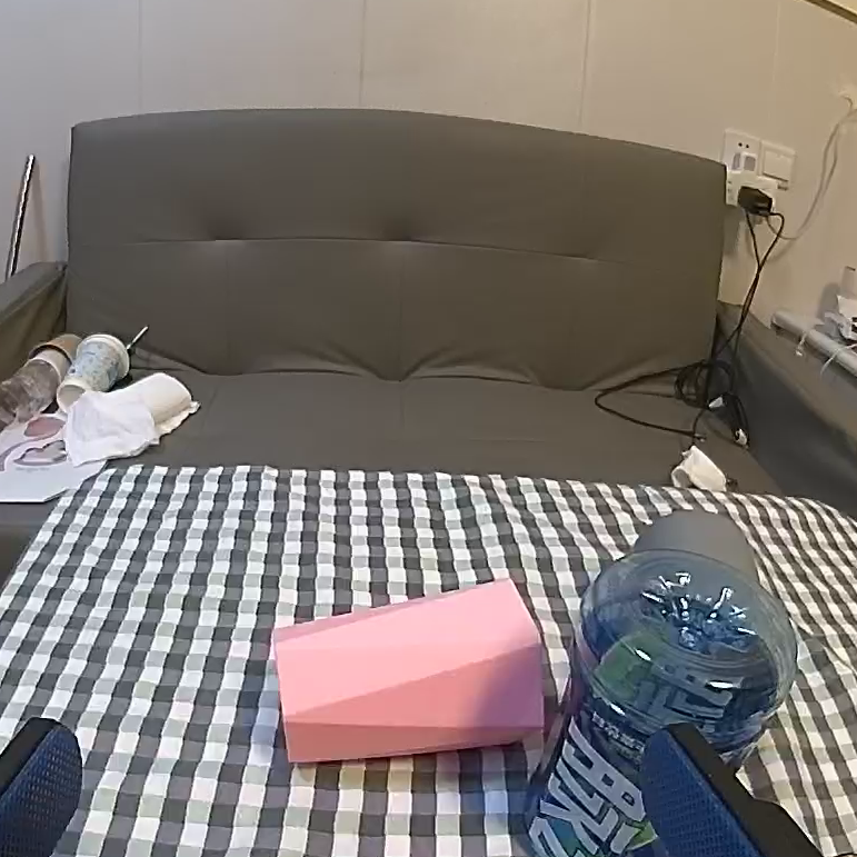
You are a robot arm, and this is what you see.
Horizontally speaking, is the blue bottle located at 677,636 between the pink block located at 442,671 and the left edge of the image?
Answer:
no
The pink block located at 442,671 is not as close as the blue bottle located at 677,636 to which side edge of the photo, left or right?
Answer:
right
